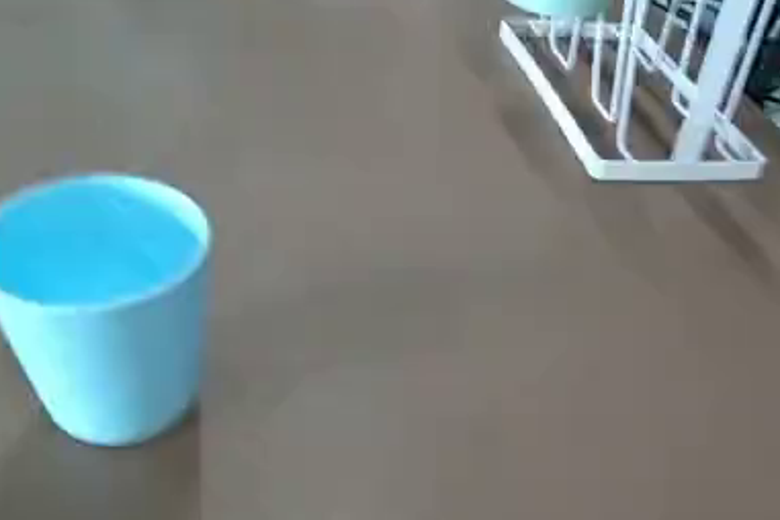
Operator: How wide should I open the fingers to get around the blue cup located at (x=84, y=263)?
Robot: Approx. 0.073 m.
Operator: In the real world, how long is the blue cup located at (x=84, y=263)?
Robot: Approx. 0.102 m.
